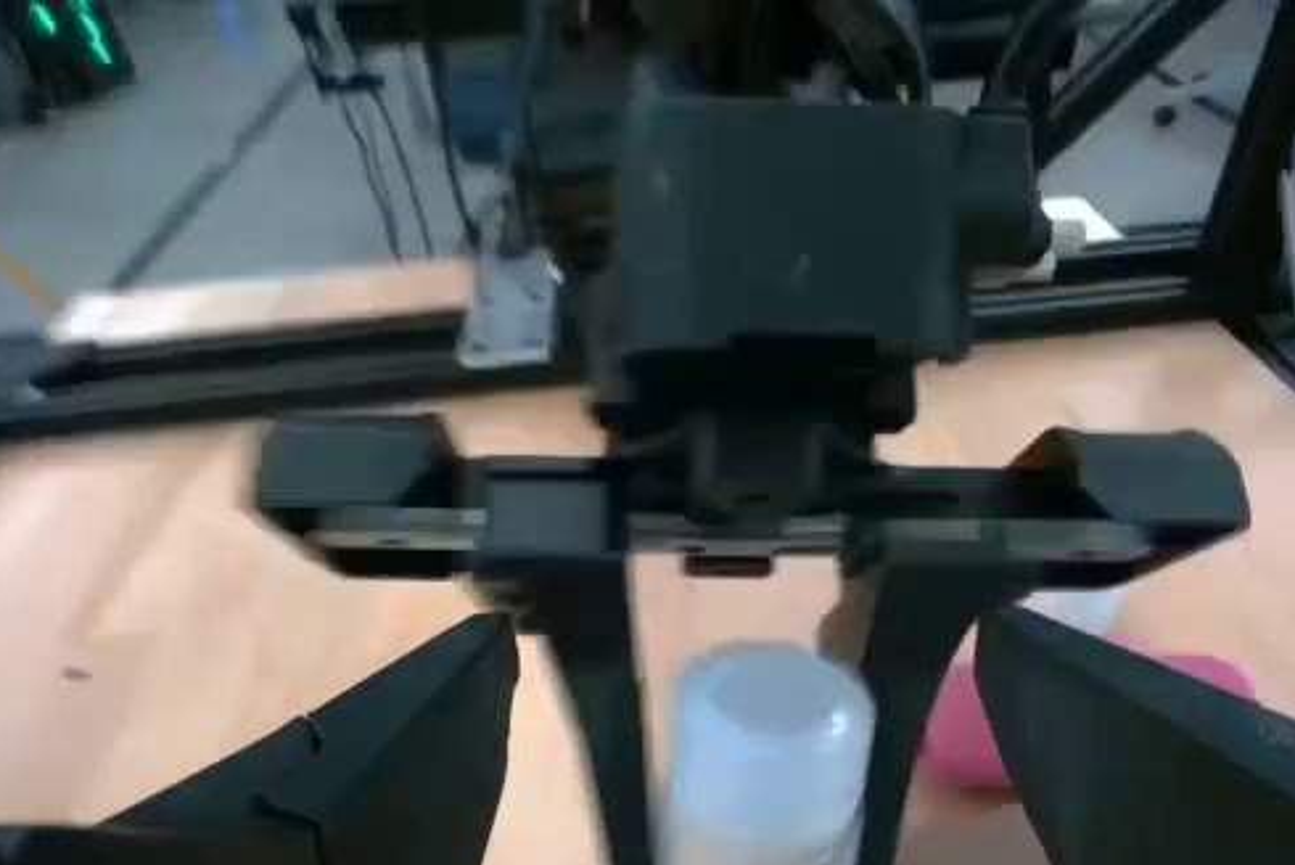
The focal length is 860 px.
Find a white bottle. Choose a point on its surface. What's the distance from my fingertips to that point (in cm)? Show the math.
Where the fingertips would meet: pixel (749, 634), depth ≈ 11.0 cm
White bottle: pixel (796, 749), depth ≈ 11.6 cm
Ahead = object depth - fingertip depth = 11.6 - 11.0 = 0.6 cm
Right of the fingertips ≈ 0.7 cm
Down from the fingertips ≈ 1.7 cm
Straight-line distance = √(ahead² + right² + down²) = √(0.6² + 0.7² + 1.7²) = 1.9 cm
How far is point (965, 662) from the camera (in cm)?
28.3
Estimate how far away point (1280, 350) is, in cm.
45.5
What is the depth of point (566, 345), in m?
0.47
